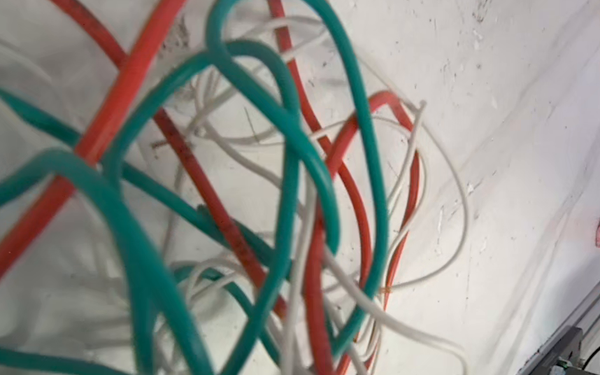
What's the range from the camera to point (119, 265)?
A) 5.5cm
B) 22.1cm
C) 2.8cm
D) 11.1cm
D
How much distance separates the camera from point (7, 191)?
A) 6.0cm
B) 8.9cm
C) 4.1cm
B
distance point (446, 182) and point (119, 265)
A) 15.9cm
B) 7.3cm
A
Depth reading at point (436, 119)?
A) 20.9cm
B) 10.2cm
A
